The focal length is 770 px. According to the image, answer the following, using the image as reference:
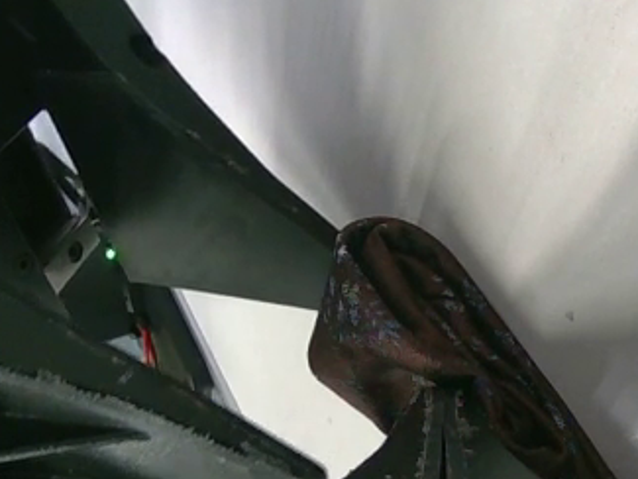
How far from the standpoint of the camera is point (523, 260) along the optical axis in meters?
0.145

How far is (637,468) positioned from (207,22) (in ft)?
0.658

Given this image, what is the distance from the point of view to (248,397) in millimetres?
359

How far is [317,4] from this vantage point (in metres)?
0.193

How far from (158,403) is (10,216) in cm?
7.1

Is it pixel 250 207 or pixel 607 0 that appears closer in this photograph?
pixel 607 0

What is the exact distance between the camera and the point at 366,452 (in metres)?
0.249

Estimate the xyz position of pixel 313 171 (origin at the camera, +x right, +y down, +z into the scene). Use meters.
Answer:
(-0.002, -0.018, 0.223)

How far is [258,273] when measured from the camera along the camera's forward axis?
20.1 cm

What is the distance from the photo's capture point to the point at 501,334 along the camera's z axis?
147 mm

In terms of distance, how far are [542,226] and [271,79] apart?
0.384 feet

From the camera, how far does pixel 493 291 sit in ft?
0.513

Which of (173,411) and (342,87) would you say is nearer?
(173,411)

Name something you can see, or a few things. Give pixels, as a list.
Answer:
- dark brown tie (399, 303)

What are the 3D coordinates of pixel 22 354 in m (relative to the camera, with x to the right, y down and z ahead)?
(-0.049, 0.020, 0.136)

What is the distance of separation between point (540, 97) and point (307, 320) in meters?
0.150

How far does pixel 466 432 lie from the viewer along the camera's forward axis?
0.343 feet

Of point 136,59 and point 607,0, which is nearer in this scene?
point 607,0
